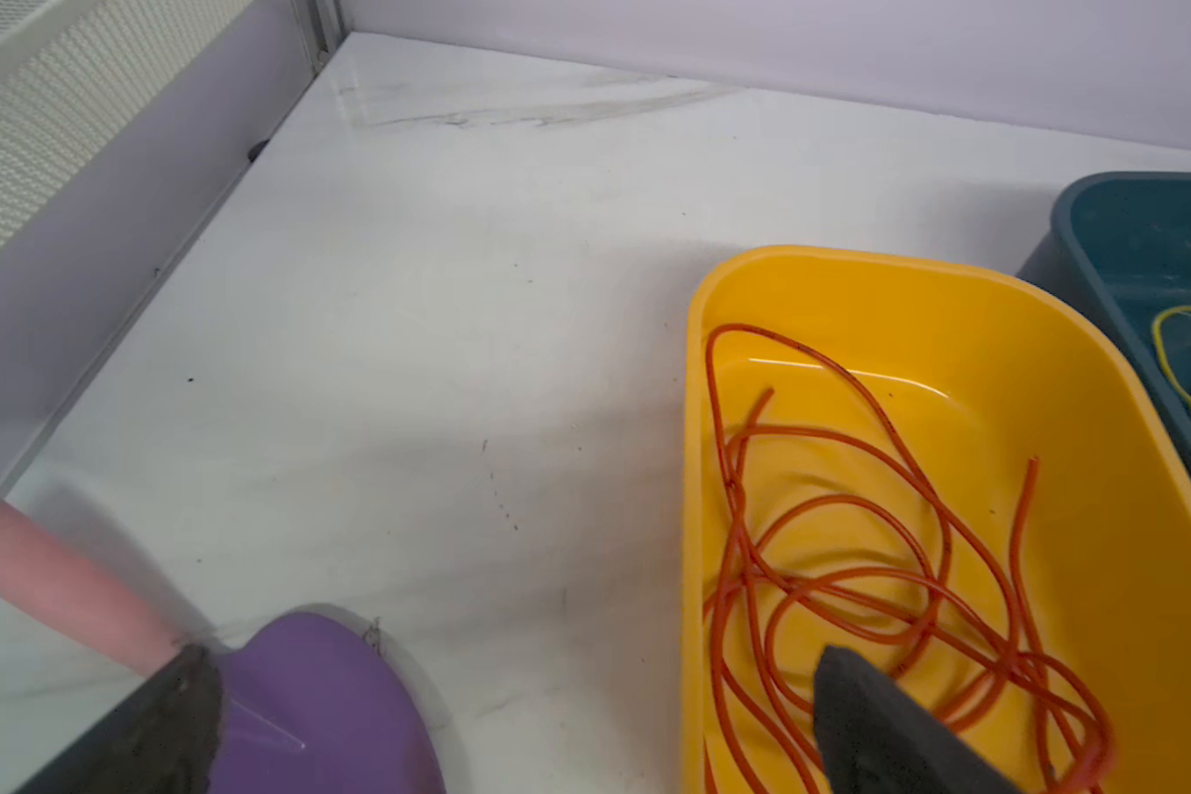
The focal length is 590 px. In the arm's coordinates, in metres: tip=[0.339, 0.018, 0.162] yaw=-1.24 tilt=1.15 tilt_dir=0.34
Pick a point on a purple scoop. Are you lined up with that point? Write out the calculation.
Purple scoop: at (325, 740)
Where the gripper would land if it went straight down: (526, 783)
Error right in the image ≈ -0.070 m
Error up in the image ≈ 0.012 m
Image right, in the arm's axes = (cos(yaw), sin(yaw)) = (cos(-1.24), sin(-1.24)) = (0.325, -0.946)
Image up, in the arm's axes = (-sin(yaw), cos(yaw)) = (0.946, 0.325)
Move = error right × image right + error up × image up = -0.070 × (0.325, -0.946) + 0.012 × (0.946, 0.325) = (-0.011, 0.070) m
Target = tip + move = (0.339, 0.018) + (-0.011, 0.070) = (0.328, 0.088) m
Distance to move = √((-0.011)² + 0.070²) = 0.071 m
Lined up (within 0.02 m)? 0.071 ≥ 0.02, so no
